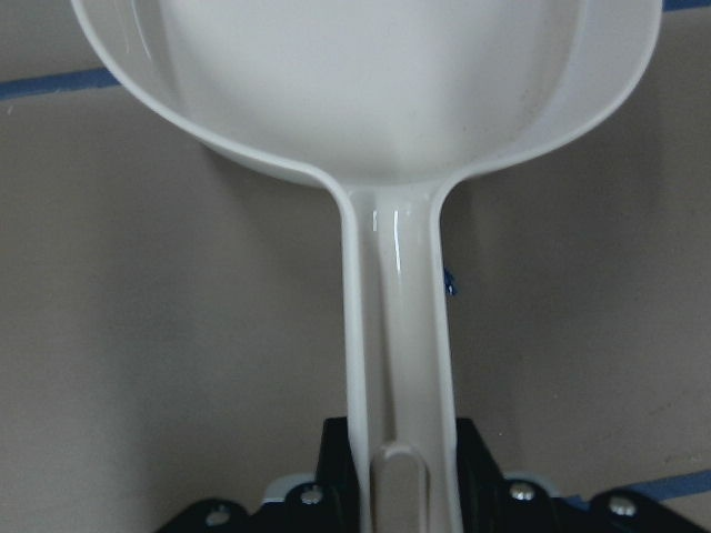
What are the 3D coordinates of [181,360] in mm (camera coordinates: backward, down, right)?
(-237, 42, -81)

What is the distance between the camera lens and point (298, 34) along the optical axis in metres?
0.224

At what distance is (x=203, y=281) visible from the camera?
240 mm

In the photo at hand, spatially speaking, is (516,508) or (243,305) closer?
(516,508)

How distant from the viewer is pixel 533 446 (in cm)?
24.0

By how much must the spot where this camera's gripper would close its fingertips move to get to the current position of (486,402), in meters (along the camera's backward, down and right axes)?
(-0.081, 0.005, 0.047)

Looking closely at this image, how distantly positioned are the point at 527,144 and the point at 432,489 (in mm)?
122

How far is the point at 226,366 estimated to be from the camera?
0.237 m

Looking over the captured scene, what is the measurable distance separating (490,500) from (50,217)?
0.743 ft

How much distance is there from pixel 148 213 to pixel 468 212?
0.497 feet

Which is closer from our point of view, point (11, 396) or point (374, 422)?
point (374, 422)

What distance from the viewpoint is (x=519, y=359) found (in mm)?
243

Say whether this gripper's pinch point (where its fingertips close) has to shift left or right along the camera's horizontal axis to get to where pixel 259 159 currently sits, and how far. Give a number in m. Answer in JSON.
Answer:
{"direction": "left", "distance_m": 0.043}

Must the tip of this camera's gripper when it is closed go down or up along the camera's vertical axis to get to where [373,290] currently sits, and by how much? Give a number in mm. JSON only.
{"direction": "up", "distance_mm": 51}

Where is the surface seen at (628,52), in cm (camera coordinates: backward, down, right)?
(-19.1, -8.0, 10.0)

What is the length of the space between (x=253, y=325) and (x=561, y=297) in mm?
147

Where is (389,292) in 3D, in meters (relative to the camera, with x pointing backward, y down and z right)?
(-0.157, 0.007, 0.009)

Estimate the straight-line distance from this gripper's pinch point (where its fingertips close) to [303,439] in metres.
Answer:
0.087

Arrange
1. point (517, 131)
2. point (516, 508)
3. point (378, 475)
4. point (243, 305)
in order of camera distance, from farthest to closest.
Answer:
1. point (243, 305)
2. point (517, 131)
3. point (378, 475)
4. point (516, 508)

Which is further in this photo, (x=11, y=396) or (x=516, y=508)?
(x=11, y=396)

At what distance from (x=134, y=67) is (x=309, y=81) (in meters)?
0.070

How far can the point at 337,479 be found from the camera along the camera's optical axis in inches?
4.84

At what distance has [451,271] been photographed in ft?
0.804

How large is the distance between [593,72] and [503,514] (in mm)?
172

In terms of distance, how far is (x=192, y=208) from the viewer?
0.798 feet

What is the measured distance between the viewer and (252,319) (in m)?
0.240

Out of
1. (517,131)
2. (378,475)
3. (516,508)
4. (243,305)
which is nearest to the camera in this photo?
(516,508)
